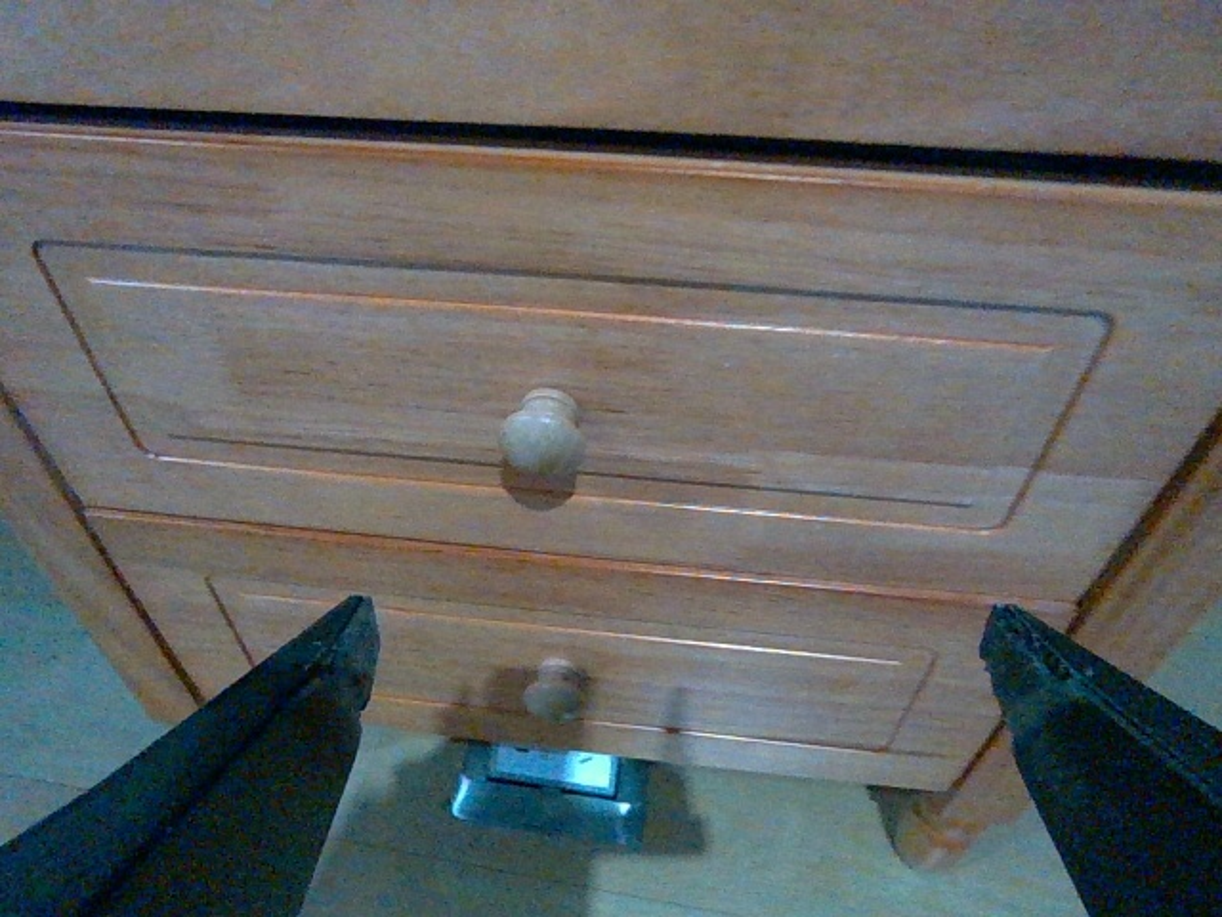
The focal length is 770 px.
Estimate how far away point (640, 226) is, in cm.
18.7
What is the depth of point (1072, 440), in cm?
21.5
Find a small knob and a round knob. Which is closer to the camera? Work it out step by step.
Small knob: at (556, 684), depth: about 30.8 cm
Round knob: at (545, 436), depth: about 21.1 cm
Compare the depths: 21.1 < 30.8
Answer: round knob
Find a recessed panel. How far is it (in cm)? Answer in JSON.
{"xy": [802, 383], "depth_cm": 21.2}
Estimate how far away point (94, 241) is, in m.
0.208
